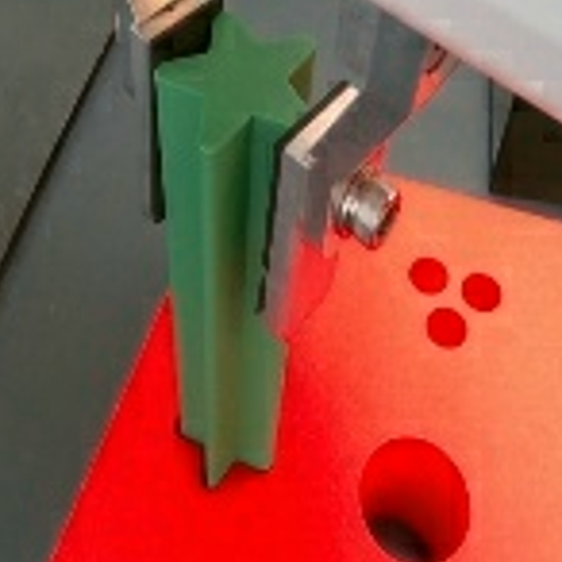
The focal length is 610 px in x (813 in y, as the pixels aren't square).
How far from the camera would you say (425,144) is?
36.8 cm

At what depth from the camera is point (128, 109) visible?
384 mm

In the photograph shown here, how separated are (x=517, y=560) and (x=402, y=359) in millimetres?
64

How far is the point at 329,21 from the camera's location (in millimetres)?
425

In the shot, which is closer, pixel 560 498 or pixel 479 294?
pixel 560 498

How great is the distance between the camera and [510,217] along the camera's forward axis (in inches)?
10.44

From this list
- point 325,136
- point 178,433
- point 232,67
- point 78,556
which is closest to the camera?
point 325,136

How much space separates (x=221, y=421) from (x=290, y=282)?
62mm

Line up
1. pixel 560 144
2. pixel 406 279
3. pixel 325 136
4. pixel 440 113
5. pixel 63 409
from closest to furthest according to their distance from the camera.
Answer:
pixel 325 136
pixel 406 279
pixel 63 409
pixel 560 144
pixel 440 113

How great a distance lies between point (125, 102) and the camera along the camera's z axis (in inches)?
15.24

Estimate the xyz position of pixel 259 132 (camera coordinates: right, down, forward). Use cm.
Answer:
(-0.5, -2.3, 12.8)

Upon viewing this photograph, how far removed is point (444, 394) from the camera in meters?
0.22

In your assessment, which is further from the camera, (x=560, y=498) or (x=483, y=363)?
(x=483, y=363)

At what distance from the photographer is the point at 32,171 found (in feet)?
1.11

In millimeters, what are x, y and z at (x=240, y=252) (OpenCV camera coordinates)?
(-10, -5, 143)

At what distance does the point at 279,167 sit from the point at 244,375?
0.216 ft

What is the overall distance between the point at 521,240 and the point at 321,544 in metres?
0.13

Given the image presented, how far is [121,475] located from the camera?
0.666ft

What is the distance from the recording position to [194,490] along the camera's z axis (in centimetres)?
19.9

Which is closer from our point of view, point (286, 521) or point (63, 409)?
point (286, 521)

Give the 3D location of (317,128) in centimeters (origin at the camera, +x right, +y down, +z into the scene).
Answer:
(0.6, -2.0, 11.4)

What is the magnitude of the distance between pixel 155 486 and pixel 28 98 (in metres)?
0.23

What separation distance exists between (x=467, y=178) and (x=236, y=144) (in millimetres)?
256
